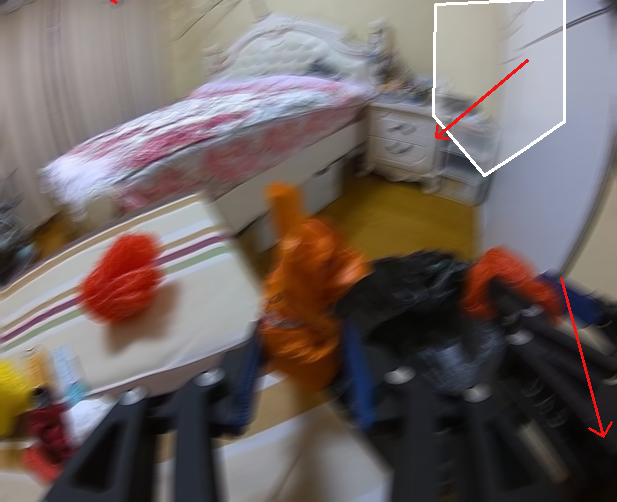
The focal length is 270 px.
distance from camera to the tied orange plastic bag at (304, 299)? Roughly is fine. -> Depth: 10 centimetres.
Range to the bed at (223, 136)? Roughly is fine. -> 73 centimetres from the camera.
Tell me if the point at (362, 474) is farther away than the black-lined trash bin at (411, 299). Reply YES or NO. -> NO
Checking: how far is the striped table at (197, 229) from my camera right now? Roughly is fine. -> 26 centimetres from the camera.
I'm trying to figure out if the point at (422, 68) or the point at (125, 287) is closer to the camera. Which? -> Going with the point at (125, 287).
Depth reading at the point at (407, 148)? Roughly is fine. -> That's 153 centimetres.
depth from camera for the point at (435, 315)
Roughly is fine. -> The point at (435, 315) sits about 30 centimetres away.
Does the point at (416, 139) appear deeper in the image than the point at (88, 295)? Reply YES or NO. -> YES
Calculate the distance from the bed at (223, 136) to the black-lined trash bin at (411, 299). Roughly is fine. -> 71 centimetres
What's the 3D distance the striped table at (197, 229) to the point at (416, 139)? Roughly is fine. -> I'd say 160 centimetres.
